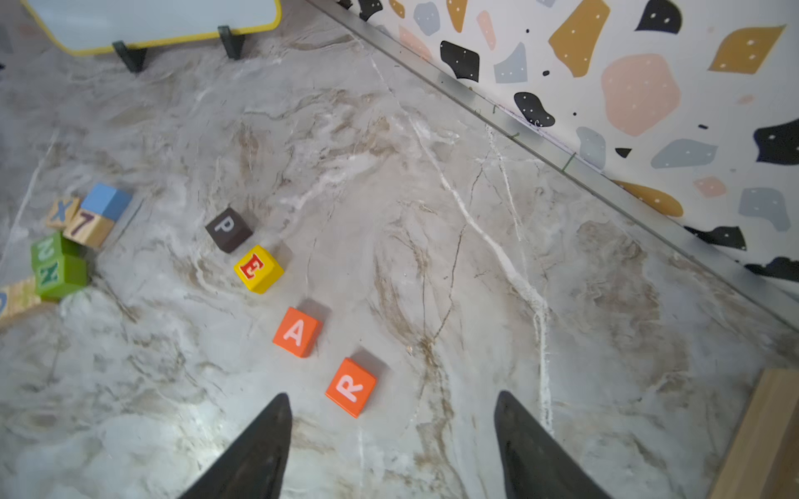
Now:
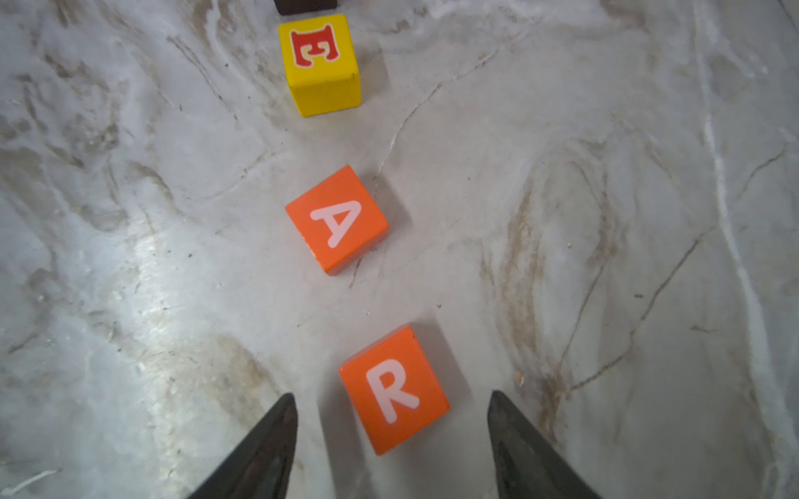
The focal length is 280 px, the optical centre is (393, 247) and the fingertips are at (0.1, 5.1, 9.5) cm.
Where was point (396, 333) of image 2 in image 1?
[342, 363]
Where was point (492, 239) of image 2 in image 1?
[370, 294]
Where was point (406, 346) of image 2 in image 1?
[347, 366]
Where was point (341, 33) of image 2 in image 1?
[261, 253]
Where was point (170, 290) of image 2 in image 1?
[240, 409]
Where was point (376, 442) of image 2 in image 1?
[353, 413]
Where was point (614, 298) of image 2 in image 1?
[435, 285]
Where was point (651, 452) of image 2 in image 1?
[480, 344]
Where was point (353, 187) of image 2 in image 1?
[296, 314]
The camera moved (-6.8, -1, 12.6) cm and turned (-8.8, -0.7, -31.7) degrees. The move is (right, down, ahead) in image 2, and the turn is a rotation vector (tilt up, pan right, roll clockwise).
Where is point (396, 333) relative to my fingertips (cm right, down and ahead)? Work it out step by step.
Same point in image 1: (342, 363)
Lens distortion: small, but non-square pixels can throw off triangulation
Estimated depth ≈ 10.0 cm
Right of the camera ≈ 0.1 cm
Down from the camera ≈ 2.9 cm
From the fingertips = (right, down, depth) − fingertips = (0.1, 2.9, 10.0) − (0.1, 5.1, 9.5) = (0.0, -2.2, 0.5) cm
Is that point where the fingertips would close? maybe
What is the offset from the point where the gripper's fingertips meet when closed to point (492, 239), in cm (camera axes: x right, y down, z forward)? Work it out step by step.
Same point in image 1: (370, 294)
Lens distortion: small
Without the rotation = (370, 294) rotated by (8.8, 0.7, 31.7) degrees = (364, 235)
Parallax in x = 364 − 492 = -128 px
Pixels from centre = 364 − 393 = -29 px
Depth = (focal length × move right − pixels from centre × move ahead) ÷ parallax = (280 × (-6.8) − (-29) × 12.6) ÷ (-128) = (-1904 − (-365.4)) ÷ (-128) = -1538.6 ÷ (-128) = 12.0 cm
Right of the camera = (x − centre x) × depth ÷ focal length = (492 − 393) × 12.0 ÷ 280 = 4.2 cm
Down from the camera = (y − centre y) × depth ÷ focal length = (239 − 247) × 12.0 ÷ 280 = -0.3 cm
From the fingertips = (right, down, depth) − fingertips = (4.2, -0.3, 12.0) − (0.1, 5.1, 9.5) = (4.1, -5.4, 2.5) cm
Is that point where the fingertips would close? no
